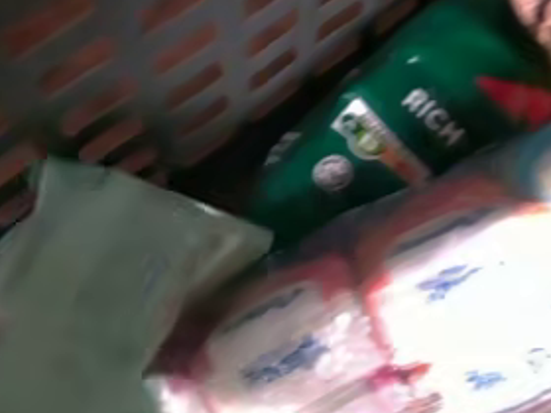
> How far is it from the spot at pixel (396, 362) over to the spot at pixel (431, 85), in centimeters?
About 11.0 cm
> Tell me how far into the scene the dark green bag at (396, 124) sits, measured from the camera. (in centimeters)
About 22.7 cm
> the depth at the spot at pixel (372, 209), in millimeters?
About 195 mm
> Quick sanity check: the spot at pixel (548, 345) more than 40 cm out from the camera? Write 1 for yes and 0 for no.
0
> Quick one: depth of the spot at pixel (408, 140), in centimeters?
About 22.6 cm
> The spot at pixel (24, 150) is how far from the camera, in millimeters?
About 194 mm
